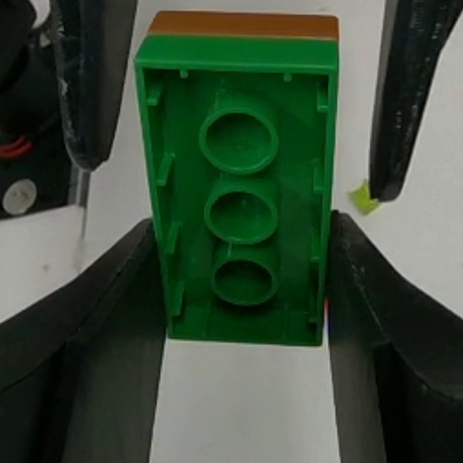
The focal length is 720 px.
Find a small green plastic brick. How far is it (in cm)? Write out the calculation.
Position in the image: (236, 108)
Edge pixels: (150, 187), (330, 192)
Span in pixels = √((330 - 150)² + (192 - 187)²) = 180 px
Actual span ≈ 3.1 cm
Depth = focal length × actual span / span in pixels = 720 × 3.1 / 180 = 12.4 cm
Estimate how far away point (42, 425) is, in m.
0.07
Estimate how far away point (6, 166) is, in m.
0.58
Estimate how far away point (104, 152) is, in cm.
14.3
